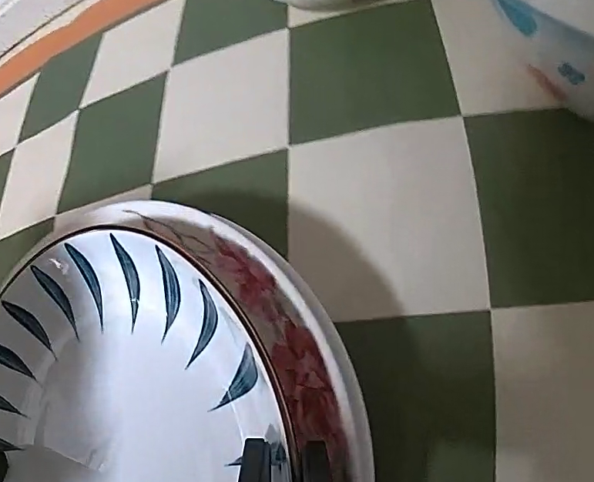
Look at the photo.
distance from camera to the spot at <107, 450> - 17.1 cm
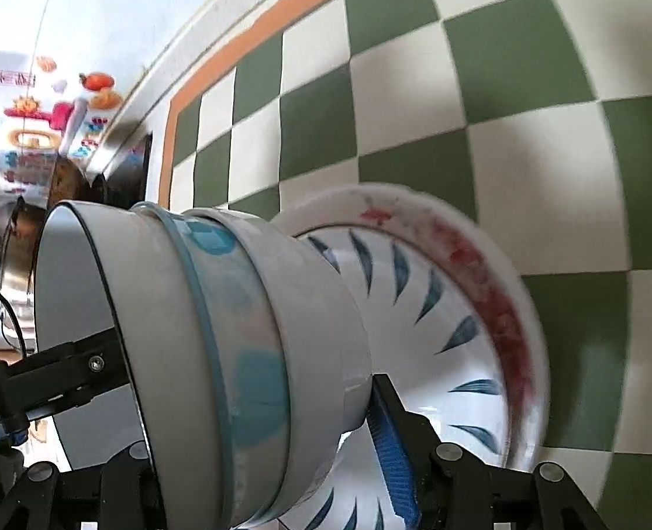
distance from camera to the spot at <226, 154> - 34.7 cm
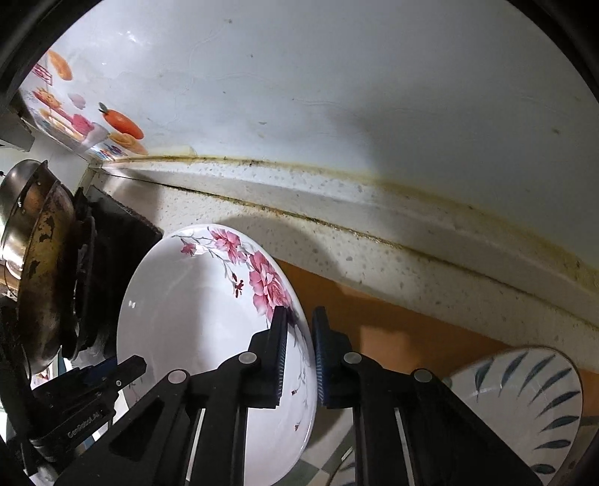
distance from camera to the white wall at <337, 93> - 6.8 cm
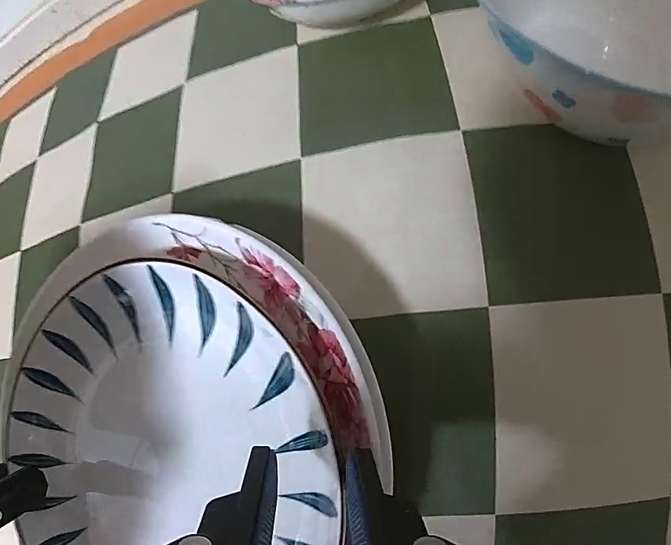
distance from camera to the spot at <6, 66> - 37.1 cm
